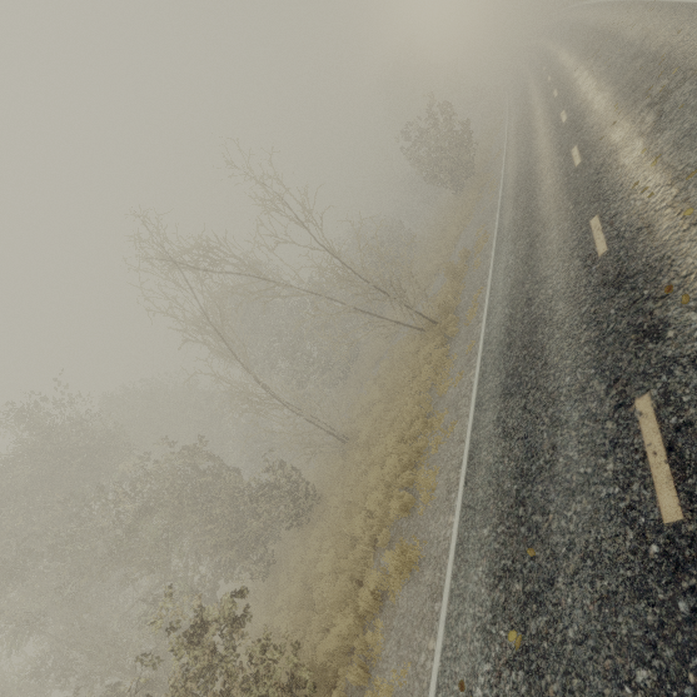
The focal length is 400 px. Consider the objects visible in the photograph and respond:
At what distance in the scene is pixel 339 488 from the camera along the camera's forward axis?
15.3 metres

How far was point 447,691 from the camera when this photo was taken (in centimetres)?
487

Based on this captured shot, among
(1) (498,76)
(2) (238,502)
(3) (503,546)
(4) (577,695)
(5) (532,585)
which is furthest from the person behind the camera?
(1) (498,76)

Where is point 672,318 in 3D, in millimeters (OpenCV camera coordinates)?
(3861, -354, 4728)

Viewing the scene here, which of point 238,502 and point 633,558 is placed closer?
point 633,558

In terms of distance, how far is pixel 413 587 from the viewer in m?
7.20

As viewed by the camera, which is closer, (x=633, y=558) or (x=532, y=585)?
(x=633, y=558)

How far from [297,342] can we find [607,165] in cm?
2097

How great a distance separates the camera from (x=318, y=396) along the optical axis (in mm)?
28923

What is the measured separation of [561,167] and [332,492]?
13.5 m

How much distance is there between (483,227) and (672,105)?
1029 centimetres

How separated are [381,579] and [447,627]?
313 cm

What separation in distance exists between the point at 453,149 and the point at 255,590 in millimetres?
27296

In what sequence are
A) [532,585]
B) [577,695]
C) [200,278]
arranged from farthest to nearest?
[200,278] → [532,585] → [577,695]

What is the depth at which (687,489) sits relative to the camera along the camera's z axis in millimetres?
3486

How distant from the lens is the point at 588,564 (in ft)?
13.0

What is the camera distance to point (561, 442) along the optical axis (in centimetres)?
532

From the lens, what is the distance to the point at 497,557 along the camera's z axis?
529 cm

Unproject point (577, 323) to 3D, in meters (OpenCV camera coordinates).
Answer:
(3.74, -0.40, 6.50)

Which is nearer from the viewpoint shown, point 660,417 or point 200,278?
point 660,417

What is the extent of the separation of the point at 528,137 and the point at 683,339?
17569mm

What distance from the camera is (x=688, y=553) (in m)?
3.20
